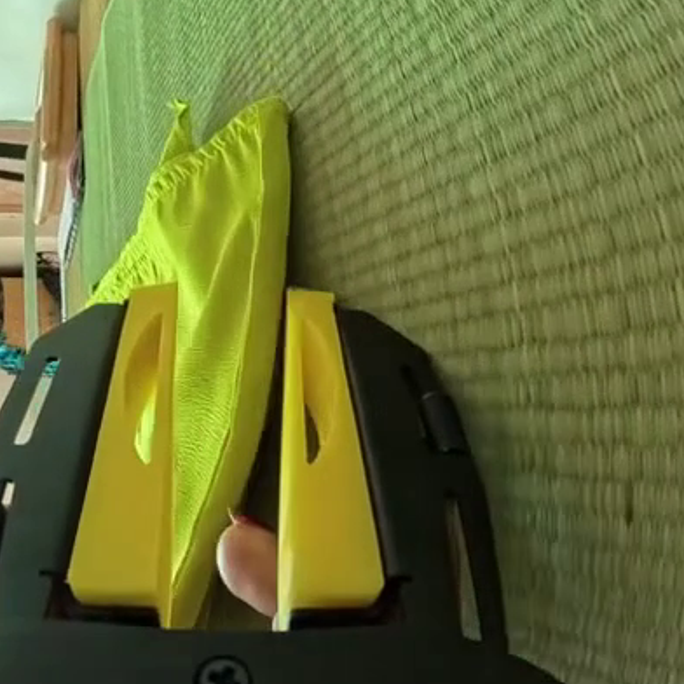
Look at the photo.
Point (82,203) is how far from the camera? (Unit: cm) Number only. 75.1
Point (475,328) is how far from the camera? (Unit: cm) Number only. 13.4
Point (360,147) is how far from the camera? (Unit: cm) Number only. 16.5
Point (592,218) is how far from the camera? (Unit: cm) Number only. 10.3
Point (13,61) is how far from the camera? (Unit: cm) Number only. 82.7
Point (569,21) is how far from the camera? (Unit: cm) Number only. 9.7
